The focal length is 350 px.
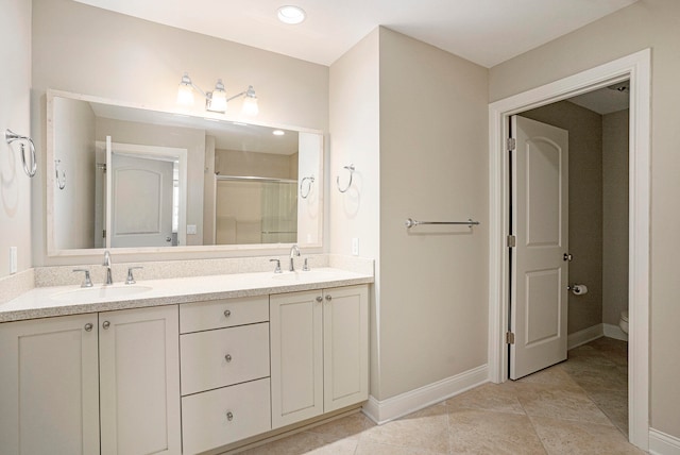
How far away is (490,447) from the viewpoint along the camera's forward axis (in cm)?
194

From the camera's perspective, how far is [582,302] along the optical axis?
3.69 metres

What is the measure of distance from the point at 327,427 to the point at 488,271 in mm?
1656

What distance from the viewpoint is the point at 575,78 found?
224 centimetres

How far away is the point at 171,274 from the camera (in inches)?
85.2

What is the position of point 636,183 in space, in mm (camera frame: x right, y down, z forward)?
(1643, -244, 1938)

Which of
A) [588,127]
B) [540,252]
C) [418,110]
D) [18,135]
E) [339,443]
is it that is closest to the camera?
[18,135]

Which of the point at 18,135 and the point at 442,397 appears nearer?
the point at 18,135

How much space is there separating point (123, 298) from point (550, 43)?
2.99 metres

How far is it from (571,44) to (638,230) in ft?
4.14

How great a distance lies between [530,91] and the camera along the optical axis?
8.23 ft

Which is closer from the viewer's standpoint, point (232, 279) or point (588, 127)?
point (232, 279)

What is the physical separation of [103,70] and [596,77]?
293 cm

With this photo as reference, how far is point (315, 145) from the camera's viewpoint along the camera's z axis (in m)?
2.70

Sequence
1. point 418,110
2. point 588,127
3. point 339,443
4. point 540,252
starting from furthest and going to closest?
point 588,127 > point 540,252 > point 418,110 > point 339,443

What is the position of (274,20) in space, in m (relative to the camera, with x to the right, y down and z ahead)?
(-0.40, -1.26, 2.14)

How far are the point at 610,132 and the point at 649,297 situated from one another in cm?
276

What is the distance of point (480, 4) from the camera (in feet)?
6.57

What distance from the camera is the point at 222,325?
1.77 meters

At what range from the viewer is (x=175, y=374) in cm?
165

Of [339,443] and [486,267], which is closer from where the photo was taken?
[339,443]

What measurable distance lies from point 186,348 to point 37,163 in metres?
1.27

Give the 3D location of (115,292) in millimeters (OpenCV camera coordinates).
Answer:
(-1176, 342, 1833)
